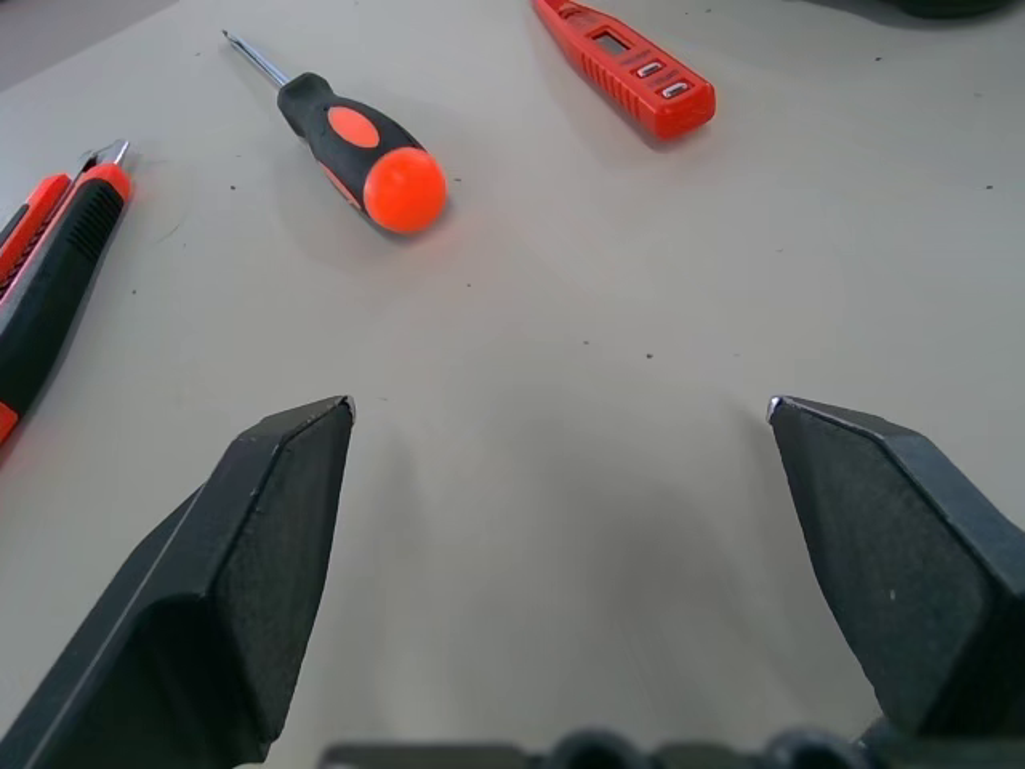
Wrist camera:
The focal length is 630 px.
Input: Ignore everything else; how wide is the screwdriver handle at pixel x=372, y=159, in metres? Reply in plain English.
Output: The width across the screwdriver handle at pixel x=372, y=159 works out to 0.023m.
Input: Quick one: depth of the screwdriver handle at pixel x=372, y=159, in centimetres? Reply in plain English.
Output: Looking through the camera, the screwdriver handle at pixel x=372, y=159 is about 16.0cm away.
